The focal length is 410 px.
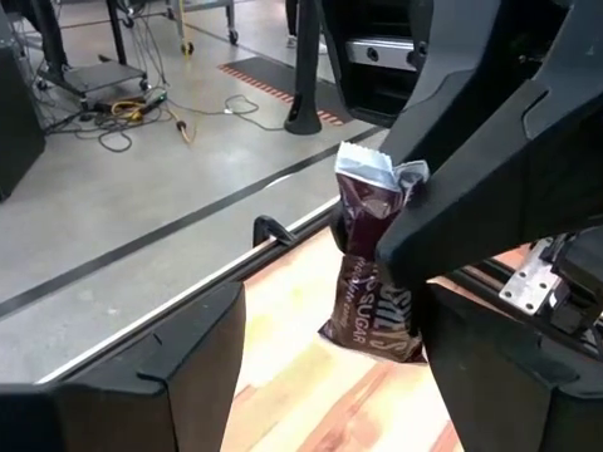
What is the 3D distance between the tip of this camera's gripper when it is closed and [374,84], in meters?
0.111

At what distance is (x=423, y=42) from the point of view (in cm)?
12.4

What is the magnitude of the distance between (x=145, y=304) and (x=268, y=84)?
7.875ft

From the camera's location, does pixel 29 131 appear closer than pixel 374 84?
No

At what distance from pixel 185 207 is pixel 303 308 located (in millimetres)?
1668

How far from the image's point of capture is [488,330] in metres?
0.077

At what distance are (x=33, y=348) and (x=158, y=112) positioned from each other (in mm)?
1964

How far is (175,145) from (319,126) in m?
0.986

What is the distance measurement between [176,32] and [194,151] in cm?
236.6

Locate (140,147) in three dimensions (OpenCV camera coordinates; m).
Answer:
(-1.015, -0.493, 2.539)

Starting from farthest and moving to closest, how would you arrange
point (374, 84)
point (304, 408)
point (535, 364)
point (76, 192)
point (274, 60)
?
point (274, 60), point (76, 192), point (304, 408), point (374, 84), point (535, 364)

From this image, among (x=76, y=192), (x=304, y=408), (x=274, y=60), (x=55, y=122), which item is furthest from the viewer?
(x=274, y=60)

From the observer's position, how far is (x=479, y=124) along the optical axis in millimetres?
104

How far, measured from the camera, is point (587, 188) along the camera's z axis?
9.6 cm

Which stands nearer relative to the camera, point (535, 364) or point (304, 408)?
point (535, 364)

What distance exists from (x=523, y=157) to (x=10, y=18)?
3316 mm

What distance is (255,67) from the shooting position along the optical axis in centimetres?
372.3

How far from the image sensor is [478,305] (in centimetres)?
9.1

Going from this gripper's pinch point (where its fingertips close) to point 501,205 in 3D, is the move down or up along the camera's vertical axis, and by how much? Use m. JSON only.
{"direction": "up", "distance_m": 0.024}

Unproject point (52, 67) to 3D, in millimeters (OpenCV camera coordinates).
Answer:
(-1804, -1149, 2898)

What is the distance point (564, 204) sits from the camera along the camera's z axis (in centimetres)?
9.4

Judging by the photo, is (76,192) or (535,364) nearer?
(535,364)

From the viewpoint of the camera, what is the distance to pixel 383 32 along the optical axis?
159 mm

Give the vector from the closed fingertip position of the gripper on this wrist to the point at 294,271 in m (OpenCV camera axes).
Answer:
(-0.019, 0.049, 0.503)

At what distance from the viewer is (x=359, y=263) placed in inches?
3.49

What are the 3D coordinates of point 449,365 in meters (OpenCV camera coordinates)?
(0.032, 0.031, 0.089)

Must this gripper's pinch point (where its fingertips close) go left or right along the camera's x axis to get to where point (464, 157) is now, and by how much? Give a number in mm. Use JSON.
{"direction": "right", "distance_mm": 24}
